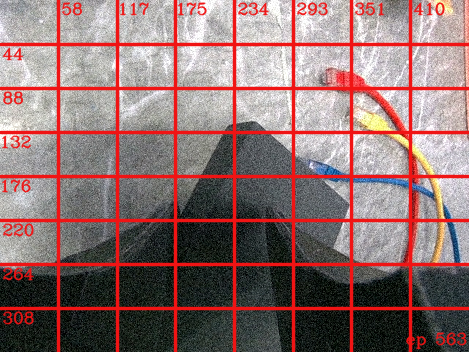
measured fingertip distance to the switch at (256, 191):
0.022 meters.
